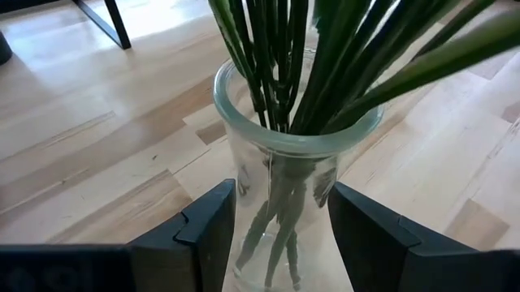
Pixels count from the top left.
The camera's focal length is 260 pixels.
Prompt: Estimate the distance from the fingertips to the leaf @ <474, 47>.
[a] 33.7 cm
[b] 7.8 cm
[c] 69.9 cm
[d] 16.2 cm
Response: b

